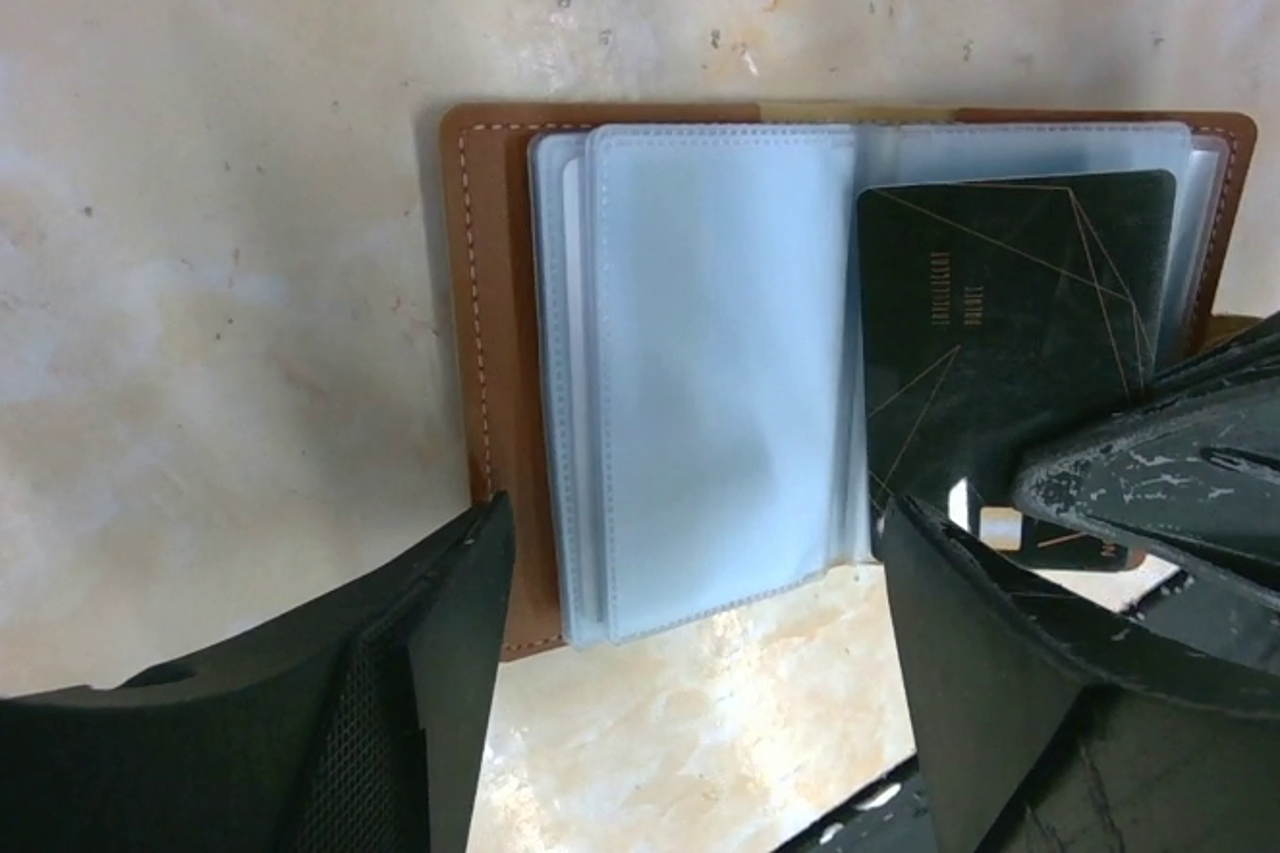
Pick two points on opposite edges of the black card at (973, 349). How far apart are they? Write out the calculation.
Physical size ≈ 5.4 cm
Edges: (863, 354), (1152, 341)
Size in pixels = √((1152 - 863)² + (354 - 341)²) = 289 px
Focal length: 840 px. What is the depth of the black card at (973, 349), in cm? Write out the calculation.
Distance = focal length · physical size / size in pixels = 840 · 5.4 / 289 = 15.7 cm
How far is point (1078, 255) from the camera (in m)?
0.154
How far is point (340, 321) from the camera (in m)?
0.134
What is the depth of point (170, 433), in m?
0.128
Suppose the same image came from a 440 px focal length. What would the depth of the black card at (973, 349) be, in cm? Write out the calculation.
Distance = focal length · physical size / size in pixels = 440 · 5.4 / 289 = 8.2 cm
